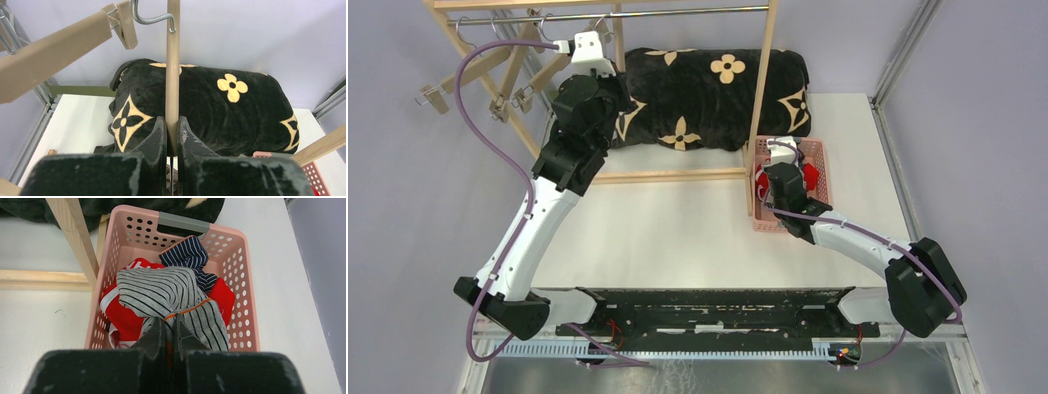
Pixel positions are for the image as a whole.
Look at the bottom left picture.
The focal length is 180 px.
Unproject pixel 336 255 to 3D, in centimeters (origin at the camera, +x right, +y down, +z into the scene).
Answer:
(38.1, -9.6, 40.6)

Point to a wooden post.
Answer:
(73, 236)

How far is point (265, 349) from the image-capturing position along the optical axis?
322 millimetres

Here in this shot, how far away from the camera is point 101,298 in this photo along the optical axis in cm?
20.2

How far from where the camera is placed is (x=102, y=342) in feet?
0.749

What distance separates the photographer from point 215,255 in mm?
332

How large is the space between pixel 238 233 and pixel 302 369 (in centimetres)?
28.1

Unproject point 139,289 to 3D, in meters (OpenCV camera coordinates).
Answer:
(-0.026, -0.006, 0.142)

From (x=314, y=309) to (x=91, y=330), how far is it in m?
0.444

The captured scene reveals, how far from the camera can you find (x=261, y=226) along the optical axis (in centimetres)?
42.5

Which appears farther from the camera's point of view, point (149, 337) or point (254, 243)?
point (254, 243)

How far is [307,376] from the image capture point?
1.071 ft

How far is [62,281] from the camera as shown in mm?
240

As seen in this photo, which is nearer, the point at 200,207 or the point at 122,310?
the point at 122,310

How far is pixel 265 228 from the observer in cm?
42.6

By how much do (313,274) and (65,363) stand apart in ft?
1.884

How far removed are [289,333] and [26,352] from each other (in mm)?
443

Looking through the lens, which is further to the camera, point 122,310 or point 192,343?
point 122,310
